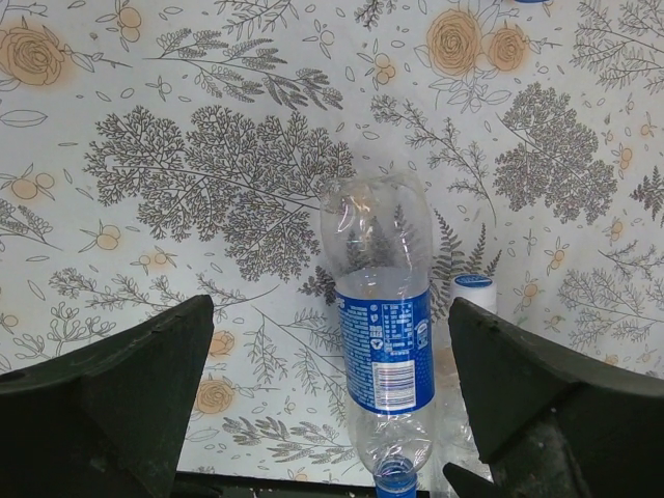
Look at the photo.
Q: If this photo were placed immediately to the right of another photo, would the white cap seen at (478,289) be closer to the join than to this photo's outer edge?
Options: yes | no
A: no
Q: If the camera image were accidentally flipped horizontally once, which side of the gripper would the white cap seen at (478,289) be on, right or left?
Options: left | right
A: left
